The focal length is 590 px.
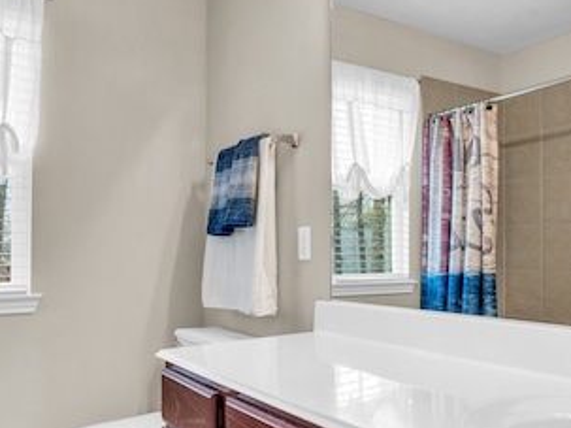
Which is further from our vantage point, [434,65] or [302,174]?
[302,174]

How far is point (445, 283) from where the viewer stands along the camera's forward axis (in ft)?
5.12

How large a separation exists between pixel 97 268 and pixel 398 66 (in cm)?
159

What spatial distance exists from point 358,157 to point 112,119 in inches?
51.0

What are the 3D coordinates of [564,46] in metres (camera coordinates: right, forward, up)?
(0.63, 1.34, 0.37)

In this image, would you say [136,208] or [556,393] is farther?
[136,208]

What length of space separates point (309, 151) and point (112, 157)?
101cm

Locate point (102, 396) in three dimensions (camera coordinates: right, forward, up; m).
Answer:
(-0.82, 2.60, -0.83)

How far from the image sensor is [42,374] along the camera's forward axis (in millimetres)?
2483

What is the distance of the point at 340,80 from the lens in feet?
6.67

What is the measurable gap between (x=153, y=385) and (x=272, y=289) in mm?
909

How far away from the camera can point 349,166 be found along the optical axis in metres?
1.98

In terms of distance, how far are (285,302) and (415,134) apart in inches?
34.7

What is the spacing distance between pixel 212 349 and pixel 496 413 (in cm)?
91

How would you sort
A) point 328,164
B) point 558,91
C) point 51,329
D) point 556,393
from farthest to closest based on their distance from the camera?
point 51,329 → point 328,164 → point 558,91 → point 556,393

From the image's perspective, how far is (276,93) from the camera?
2409mm

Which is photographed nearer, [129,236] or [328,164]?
[328,164]

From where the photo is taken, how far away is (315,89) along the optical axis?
218cm

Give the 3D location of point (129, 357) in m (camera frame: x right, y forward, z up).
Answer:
(-0.72, 2.68, -0.67)

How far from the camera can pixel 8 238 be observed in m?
2.51

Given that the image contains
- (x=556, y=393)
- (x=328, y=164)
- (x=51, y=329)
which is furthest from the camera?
(x=51, y=329)

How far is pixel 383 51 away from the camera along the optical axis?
6.13 ft

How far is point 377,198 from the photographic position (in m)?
1.86
